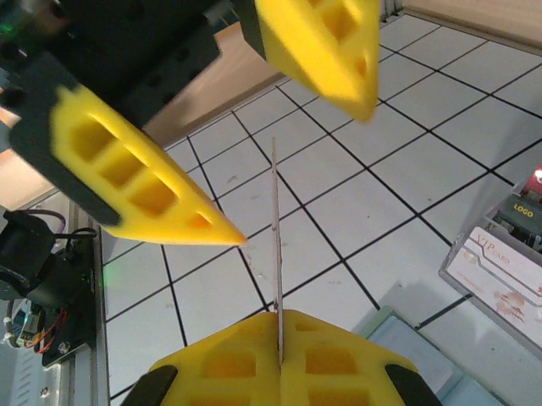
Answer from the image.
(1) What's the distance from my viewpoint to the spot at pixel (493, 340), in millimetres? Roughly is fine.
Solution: 281mm.
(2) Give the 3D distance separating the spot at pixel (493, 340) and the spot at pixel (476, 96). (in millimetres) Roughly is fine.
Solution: 336mm.
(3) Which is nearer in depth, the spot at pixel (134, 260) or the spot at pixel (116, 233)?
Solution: The spot at pixel (116, 233).
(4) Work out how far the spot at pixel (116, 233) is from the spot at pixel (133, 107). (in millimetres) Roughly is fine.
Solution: 65mm.
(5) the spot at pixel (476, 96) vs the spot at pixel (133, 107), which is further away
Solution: The spot at pixel (476, 96).
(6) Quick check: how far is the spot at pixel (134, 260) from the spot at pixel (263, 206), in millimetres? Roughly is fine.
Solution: 206mm.
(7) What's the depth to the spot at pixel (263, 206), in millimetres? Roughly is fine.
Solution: 466mm.
